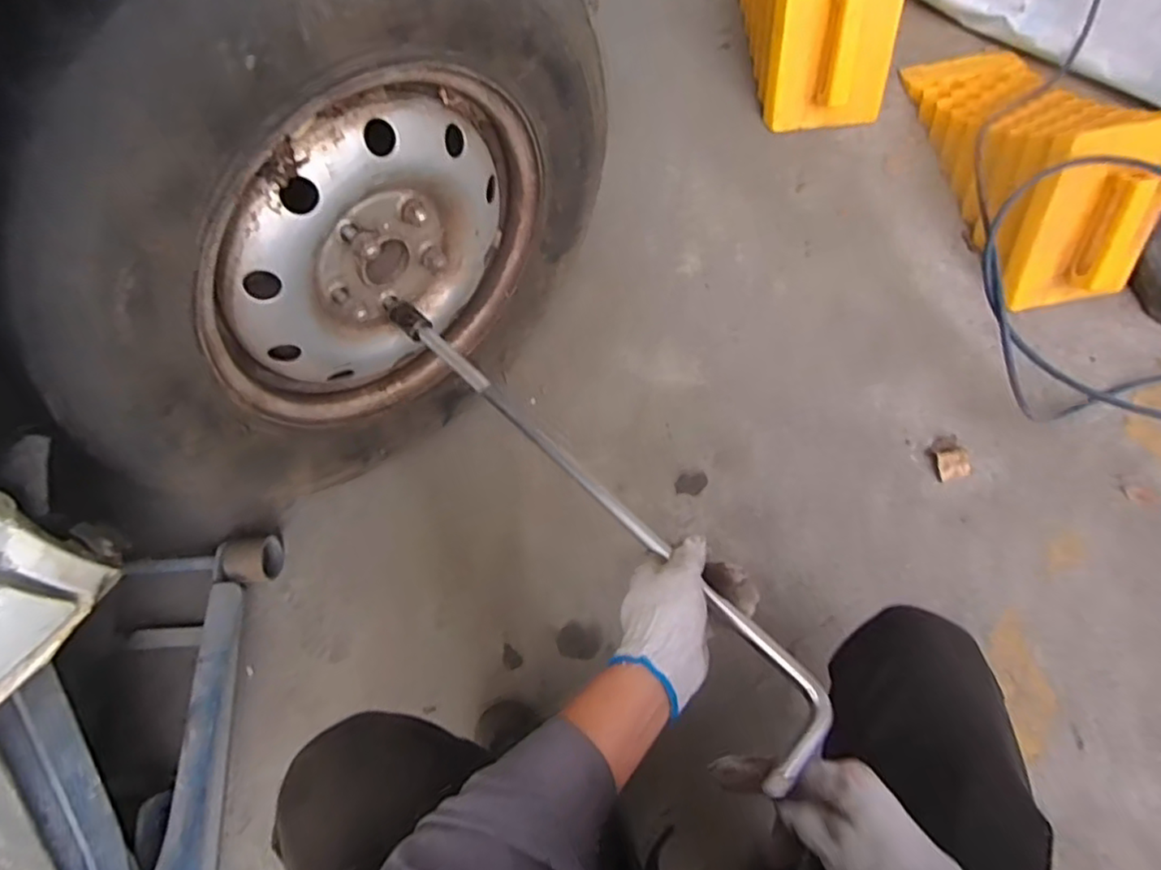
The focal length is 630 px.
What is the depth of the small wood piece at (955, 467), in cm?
87.3
